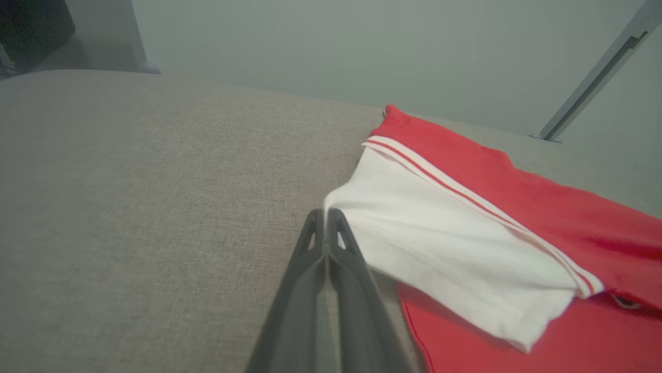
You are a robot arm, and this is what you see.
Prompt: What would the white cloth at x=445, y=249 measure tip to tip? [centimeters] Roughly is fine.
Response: 14cm

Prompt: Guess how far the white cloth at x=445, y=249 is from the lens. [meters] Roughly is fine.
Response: 0.13m

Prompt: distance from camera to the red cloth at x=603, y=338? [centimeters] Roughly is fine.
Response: 13cm

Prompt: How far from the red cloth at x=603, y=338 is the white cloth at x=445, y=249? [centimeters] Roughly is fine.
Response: 10cm

